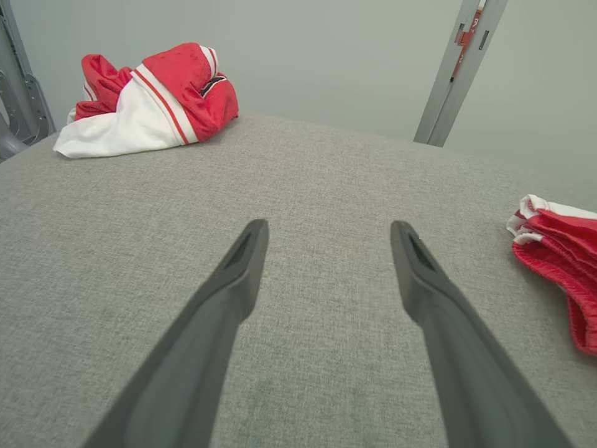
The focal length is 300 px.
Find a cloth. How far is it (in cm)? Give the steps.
Location: (158, 106)
Opposite edges: (75, 108), (233, 89)
Apparent span = sqrt((233 - 75)^2 + (108 - 89)^2) = 159 px
Physical span: about 17.2 cm
Depth = focal length * physical span / apparent span = 300 * 17.2 / 159 = 32.5 cm
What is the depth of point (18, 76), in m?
0.712
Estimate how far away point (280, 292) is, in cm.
19.2
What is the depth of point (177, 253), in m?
0.204
